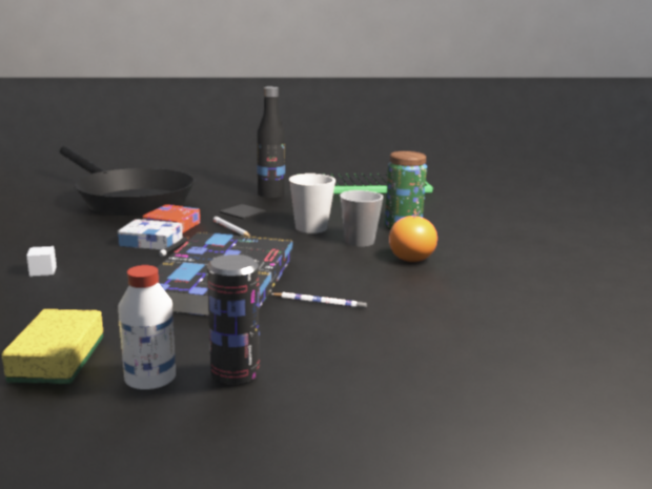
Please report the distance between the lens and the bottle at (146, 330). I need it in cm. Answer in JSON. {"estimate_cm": 65.2}
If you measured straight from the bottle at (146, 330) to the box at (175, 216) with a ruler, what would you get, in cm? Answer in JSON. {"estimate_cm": 52.9}
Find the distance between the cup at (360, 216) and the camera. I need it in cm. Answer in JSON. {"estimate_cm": 108.7}
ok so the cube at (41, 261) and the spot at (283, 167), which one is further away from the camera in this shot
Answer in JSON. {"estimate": "spot at (283, 167)"}
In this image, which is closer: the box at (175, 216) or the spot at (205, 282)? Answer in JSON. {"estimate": "spot at (205, 282)"}
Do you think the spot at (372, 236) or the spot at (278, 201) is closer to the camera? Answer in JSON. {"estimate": "spot at (372, 236)"}
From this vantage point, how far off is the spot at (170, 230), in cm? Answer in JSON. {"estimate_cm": 107.9}
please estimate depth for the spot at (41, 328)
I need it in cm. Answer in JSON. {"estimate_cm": 72.0}
